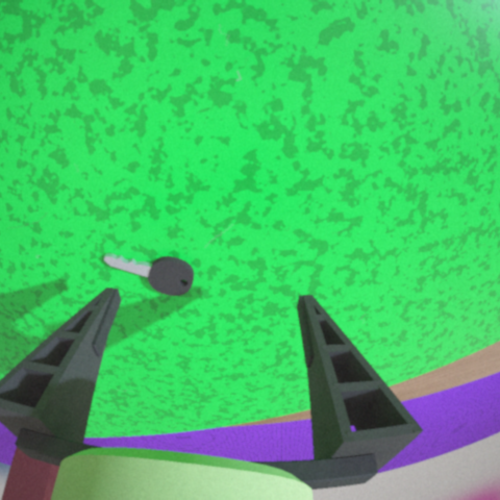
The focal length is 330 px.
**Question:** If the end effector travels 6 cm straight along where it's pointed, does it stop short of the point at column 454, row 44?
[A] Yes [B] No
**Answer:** B

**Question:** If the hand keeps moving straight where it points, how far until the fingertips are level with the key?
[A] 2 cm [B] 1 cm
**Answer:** A

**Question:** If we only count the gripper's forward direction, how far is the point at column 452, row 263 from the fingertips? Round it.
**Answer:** 3 cm

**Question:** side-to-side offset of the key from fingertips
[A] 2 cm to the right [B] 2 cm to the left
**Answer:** B

